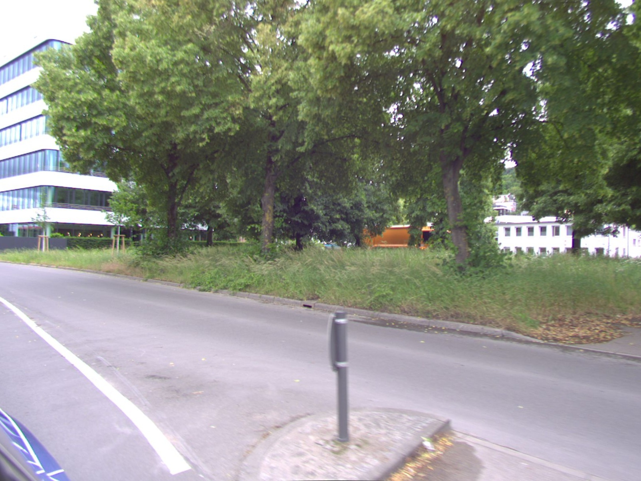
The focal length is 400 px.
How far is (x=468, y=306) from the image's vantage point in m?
7.93

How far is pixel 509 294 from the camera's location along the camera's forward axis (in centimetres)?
748

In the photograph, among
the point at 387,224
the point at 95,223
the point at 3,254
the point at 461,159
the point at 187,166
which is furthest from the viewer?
the point at 95,223

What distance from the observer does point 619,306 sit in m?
8.71

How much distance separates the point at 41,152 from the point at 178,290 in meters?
36.4

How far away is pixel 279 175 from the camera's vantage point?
15.6 meters

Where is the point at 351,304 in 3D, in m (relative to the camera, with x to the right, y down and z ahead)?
(0.77, 1.53, 9.87)

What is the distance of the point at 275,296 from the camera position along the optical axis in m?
11.9

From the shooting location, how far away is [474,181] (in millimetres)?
12318

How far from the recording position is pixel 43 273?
23321 millimetres

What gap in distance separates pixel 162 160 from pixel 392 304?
18.2 m

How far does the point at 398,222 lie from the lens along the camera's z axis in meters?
34.4

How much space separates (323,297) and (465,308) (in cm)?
414

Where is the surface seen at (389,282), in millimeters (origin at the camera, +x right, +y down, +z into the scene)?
(1798, 1065, 10290)

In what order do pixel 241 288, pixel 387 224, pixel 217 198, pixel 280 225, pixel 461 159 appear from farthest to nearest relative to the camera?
1. pixel 387 224
2. pixel 217 198
3. pixel 280 225
4. pixel 241 288
5. pixel 461 159

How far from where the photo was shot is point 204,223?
34674 millimetres

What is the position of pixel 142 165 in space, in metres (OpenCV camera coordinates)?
(-9.09, -3.71, 20.87)

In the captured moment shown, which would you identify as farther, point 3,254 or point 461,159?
point 3,254

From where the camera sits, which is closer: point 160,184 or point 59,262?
point 160,184

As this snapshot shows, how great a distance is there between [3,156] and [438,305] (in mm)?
55565

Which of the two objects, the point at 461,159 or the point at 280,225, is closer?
the point at 461,159

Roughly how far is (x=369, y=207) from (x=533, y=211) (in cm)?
1056

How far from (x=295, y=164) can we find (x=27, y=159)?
43.0 metres
